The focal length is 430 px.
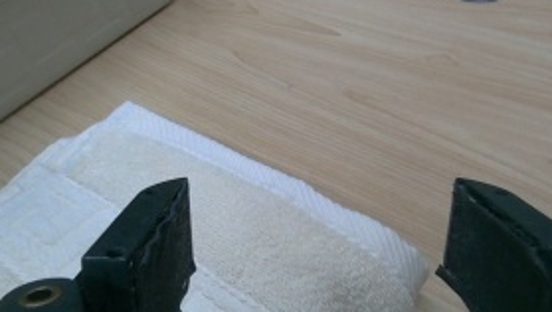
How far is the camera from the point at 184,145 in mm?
194

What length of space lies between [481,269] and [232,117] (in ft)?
0.63

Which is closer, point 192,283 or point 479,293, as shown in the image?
point 479,293

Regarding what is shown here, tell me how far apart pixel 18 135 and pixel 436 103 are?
25.5 centimetres

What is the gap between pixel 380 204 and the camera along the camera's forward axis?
0.675 ft

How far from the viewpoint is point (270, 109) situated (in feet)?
0.85

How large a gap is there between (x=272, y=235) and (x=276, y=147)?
9.0 cm

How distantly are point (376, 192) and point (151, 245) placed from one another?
0.15 meters

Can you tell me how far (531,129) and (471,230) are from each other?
17.1 centimetres

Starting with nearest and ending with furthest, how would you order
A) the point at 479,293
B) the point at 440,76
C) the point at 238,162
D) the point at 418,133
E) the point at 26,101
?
1. the point at 479,293
2. the point at 238,162
3. the point at 418,133
4. the point at 440,76
5. the point at 26,101

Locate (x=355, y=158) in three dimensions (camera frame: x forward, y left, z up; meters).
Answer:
(0.227, -0.042, -0.002)

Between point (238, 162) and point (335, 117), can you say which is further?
point (335, 117)

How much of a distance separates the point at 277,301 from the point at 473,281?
6.9cm

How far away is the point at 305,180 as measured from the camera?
0.22 metres

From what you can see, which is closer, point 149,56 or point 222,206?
point 222,206

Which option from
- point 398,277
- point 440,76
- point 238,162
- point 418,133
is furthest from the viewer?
point 440,76

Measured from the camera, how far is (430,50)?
281 millimetres

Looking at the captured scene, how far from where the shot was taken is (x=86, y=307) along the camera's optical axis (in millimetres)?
65

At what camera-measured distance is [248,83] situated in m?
0.28

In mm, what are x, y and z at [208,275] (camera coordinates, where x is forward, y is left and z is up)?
(150, 24, -42)

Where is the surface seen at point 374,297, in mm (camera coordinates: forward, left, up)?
(143, -34, -48)

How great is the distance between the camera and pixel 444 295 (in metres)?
0.17

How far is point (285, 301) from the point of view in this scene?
138 mm
